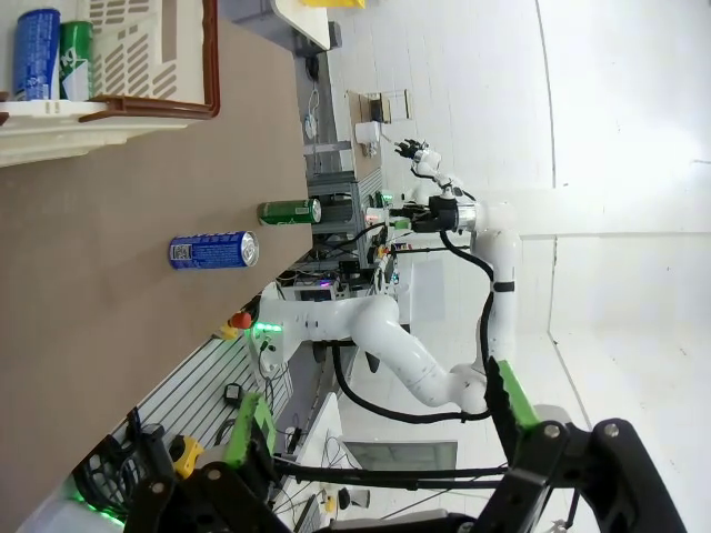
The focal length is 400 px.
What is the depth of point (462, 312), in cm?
445.6
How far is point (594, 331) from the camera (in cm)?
413.2
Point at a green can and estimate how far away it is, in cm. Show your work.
Location: (300, 211)
Endpoints: (258, 213), (320, 211)
Span in pixels = √((320 - 258)² + (213 - 211)²) = 62 px
Physical span ≈ 13.8 cm
Distance = focal length · physical span / span in pixels = 400 · 13.8 / 62 = 89.0 cm
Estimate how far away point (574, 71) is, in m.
3.398
